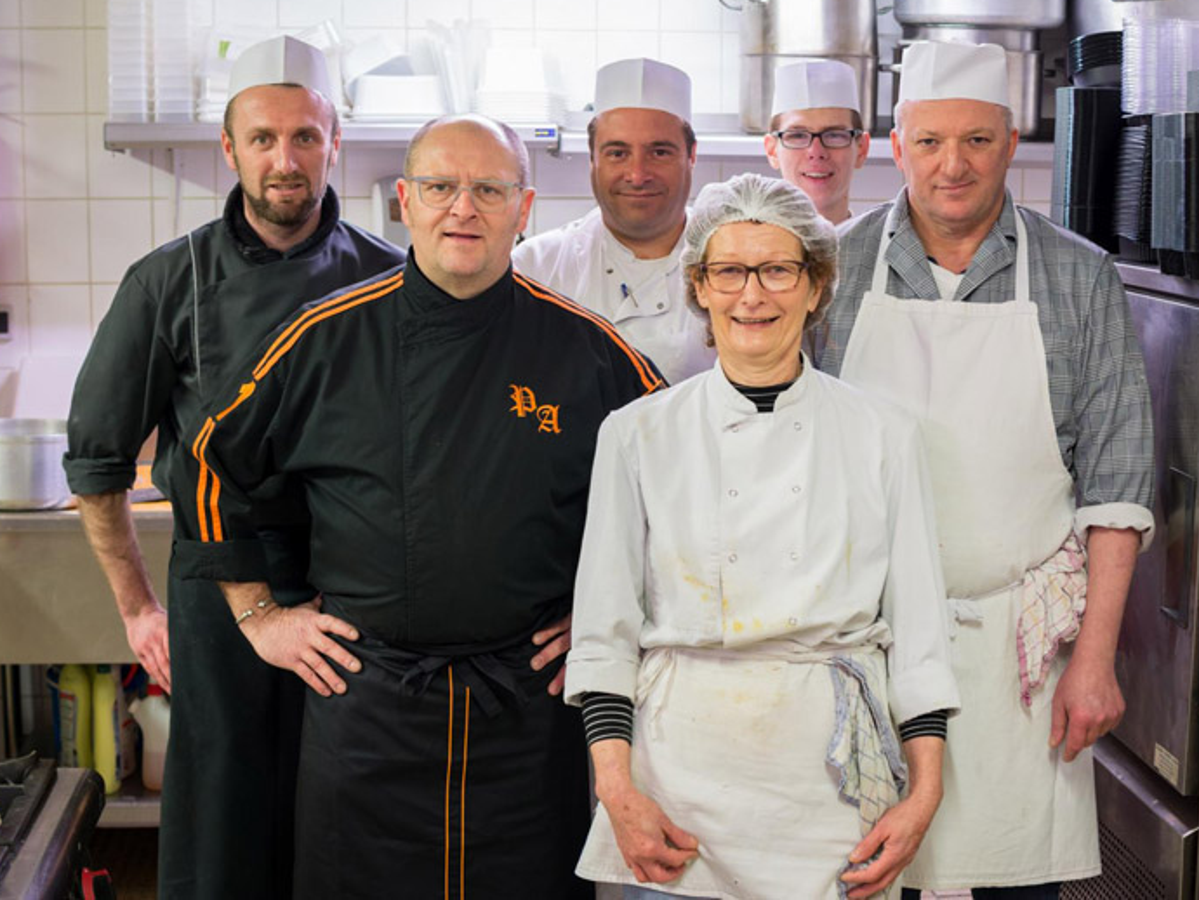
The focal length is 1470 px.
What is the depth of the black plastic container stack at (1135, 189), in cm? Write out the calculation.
Opposite edges: (1132, 115), (1134, 263)
Physical size ≈ 22.6 cm
Size in the image = √((1134 - 1132)² + (263 - 115)²) = 148 px
Distance = focal length · physical size / size in the image = 1470 · 22.6 / 148 = 224.5 cm
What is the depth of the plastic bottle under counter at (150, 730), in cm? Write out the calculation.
Opposite edges: (149, 683), (149, 791)
Physical size ≈ 24.3 cm
Size in the image = 791 - 683 = 108 px
Distance = focal length · physical size / size in the image = 1470 · 24.3 / 108 = 330.8 cm
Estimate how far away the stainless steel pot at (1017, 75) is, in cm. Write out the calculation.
Opposite edges: (894, 80), (1043, 80)
Physical size ≈ 35.3 cm
Size in the image = 1043 - 894 = 149 px
Distance = focal length · physical size / size in the image = 1470 · 35.3 / 149 = 348.3 cm
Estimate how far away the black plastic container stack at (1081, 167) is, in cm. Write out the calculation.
Opposite edges: (1094, 87), (1087, 240)
Physical size ≈ 24.2 cm
Size in the image = √((1094 - 1087)² + (240 - 87)²) = 153 px
Distance = focal length · physical size / size in the image = 1470 · 24.2 / 153 = 232.5 cm
